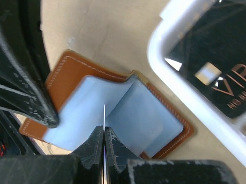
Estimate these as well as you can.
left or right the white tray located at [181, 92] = right
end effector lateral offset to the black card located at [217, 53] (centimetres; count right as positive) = 6.5
